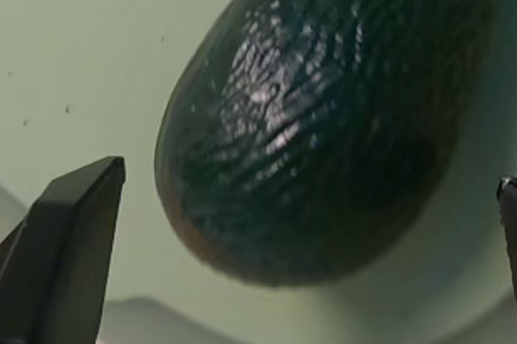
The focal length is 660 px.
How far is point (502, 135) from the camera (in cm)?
15.1
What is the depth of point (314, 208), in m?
0.123
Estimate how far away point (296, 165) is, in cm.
11.9
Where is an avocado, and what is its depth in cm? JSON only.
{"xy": [318, 103], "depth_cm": 11.8}
